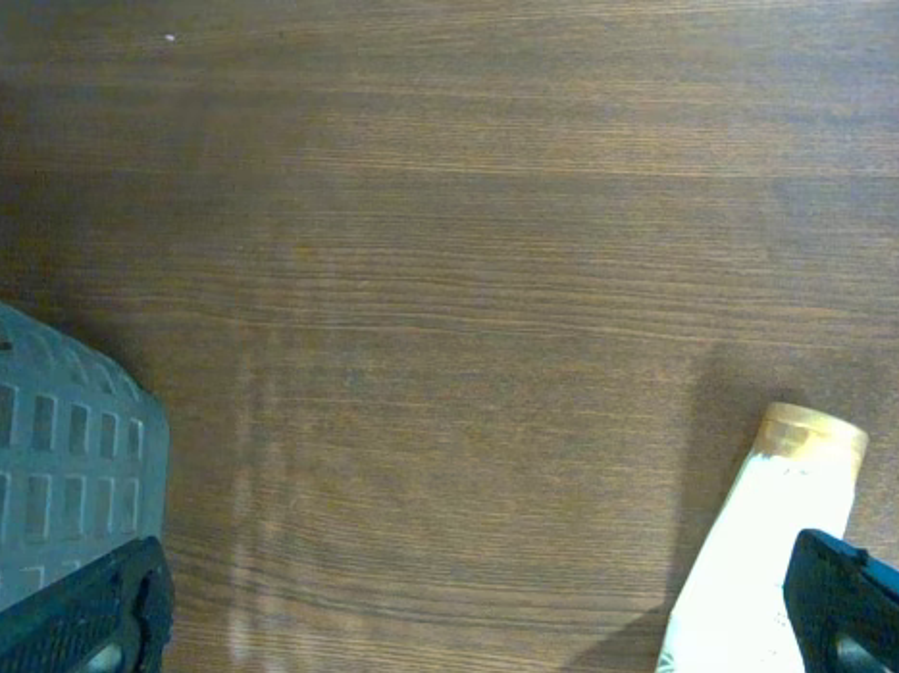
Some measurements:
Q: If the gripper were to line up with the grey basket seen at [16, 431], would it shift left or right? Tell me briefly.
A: Going by the photo, left.
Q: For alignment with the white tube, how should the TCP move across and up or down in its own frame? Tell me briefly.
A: About 4.7 inches to the right and 7.4 inches down.
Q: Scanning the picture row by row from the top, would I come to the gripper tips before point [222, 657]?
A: Yes.
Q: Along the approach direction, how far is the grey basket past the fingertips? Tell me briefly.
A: That'd be 5.3 inches.
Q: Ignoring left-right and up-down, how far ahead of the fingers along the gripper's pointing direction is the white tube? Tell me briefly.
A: 5.3 inches or so.
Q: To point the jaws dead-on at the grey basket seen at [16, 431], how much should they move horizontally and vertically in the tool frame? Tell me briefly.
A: Shift 7.2 inches to the left and 2.6 inches down.
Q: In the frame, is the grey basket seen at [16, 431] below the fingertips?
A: No.
